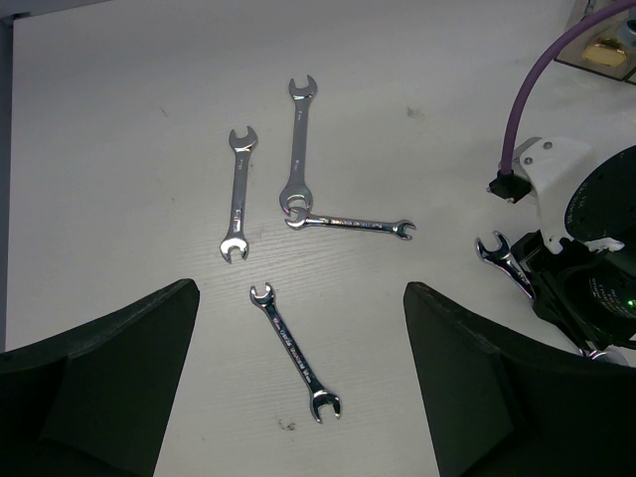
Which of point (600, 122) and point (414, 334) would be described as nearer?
point (414, 334)

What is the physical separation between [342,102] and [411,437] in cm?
35.9

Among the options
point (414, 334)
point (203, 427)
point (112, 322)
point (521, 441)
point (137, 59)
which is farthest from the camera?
point (137, 59)

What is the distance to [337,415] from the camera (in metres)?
0.360

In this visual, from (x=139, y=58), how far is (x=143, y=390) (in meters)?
0.504

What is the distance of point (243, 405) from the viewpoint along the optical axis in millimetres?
371

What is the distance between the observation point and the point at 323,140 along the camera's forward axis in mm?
438

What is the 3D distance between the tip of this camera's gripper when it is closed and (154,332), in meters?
0.056

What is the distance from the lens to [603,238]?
19.2 centimetres

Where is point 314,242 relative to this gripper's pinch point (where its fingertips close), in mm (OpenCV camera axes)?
(6, -19, 258)

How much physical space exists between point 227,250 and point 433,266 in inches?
8.43

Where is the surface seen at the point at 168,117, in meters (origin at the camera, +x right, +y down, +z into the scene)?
(-0.173, -0.152, 0.461)

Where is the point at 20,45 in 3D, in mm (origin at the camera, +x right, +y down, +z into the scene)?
(-389, -265, 510)

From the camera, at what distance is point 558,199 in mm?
245

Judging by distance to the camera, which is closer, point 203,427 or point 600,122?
point 203,427

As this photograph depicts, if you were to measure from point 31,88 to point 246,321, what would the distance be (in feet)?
1.359

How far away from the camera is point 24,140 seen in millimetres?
470

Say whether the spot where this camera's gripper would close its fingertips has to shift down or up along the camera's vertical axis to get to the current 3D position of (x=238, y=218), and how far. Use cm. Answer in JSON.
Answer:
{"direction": "up", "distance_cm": 4.6}

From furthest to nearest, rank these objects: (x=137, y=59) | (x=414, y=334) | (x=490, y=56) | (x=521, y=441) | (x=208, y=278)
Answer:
(x=137, y=59) > (x=490, y=56) > (x=208, y=278) > (x=414, y=334) > (x=521, y=441)

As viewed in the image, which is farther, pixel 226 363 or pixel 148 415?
pixel 226 363

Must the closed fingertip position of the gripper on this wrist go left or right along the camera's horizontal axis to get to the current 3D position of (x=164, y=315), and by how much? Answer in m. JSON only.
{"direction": "left", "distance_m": 0.041}

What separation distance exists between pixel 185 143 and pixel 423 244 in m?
0.292

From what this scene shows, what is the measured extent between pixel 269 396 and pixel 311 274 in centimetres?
12.4

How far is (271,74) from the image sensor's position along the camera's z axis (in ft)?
1.530

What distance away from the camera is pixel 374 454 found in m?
0.351

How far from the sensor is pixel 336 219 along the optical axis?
412mm

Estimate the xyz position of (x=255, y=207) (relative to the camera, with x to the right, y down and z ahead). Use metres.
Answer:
(-0.063, -0.041, 0.423)
